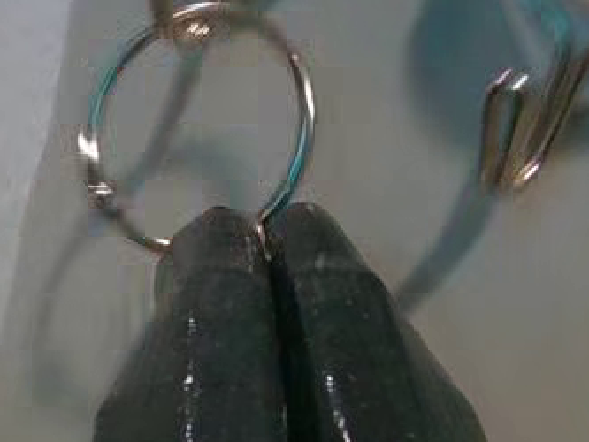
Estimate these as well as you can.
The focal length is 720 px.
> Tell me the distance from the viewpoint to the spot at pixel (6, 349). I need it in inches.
approx. 7.4 inches
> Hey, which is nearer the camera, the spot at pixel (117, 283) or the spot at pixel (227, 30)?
the spot at pixel (227, 30)
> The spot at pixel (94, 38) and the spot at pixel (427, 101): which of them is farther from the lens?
the spot at pixel (94, 38)
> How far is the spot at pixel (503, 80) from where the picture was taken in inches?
approx. 4.0 inches
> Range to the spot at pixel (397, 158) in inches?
approx. 4.5 inches
